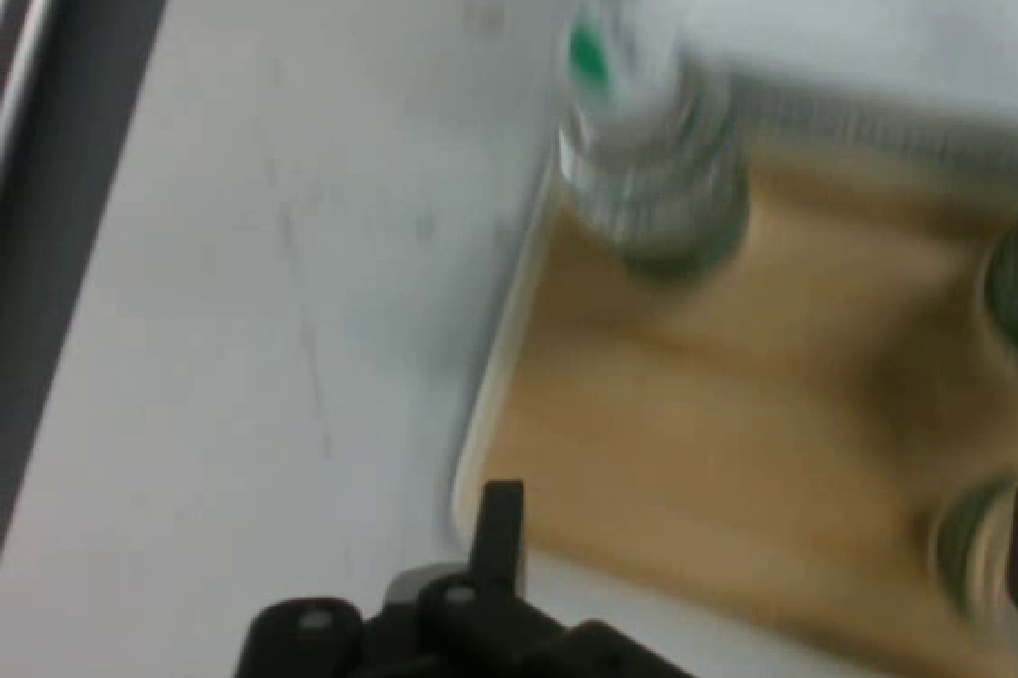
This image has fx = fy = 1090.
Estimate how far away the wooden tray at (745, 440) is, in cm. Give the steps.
Physical size: about 18.1 cm
Opposite edges: (756, 620), (900, 190)
Apparent size = sqrt((900 - 756)^2 + (620 - 190)^2) = 453 px
Depth = focal length * physical size / apparent size = 1090 * 18.1 / 453 = 43.6 cm
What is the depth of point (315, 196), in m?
0.49
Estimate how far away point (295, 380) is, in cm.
48.5
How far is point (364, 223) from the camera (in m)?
0.49
